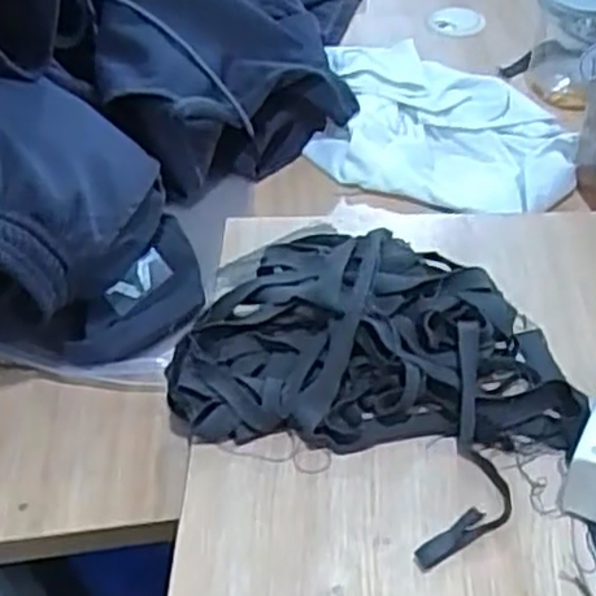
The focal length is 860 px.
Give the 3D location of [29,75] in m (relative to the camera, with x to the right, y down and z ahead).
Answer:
(-0.181, -0.152, 0.615)

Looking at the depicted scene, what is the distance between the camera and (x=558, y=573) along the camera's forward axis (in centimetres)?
45.5

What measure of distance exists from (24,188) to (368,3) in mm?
583

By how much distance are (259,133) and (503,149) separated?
0.723ft

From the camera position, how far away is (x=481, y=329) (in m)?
0.525

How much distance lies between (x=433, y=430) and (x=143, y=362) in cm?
21.5

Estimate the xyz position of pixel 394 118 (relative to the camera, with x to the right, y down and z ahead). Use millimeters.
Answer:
(88, -164, 782)

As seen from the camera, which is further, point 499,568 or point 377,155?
point 377,155

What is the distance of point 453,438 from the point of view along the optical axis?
0.521m

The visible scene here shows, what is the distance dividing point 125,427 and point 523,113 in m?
0.459

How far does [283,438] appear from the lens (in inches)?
20.84

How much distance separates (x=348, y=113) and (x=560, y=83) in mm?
250

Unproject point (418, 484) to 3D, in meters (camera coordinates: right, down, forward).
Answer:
(0.071, 0.110, 0.504)

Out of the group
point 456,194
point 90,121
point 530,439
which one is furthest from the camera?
point 456,194

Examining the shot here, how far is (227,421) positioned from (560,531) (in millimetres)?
206

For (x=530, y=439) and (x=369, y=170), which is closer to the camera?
(x=530, y=439)

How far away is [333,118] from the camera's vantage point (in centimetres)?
77.5

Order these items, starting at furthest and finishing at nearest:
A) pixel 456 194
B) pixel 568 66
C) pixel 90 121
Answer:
1. pixel 568 66
2. pixel 456 194
3. pixel 90 121

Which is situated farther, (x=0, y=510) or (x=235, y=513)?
(x=0, y=510)

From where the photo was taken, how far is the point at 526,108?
800 millimetres

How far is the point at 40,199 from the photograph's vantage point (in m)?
0.555

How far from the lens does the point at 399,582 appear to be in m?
0.462

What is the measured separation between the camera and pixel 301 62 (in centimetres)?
75.2
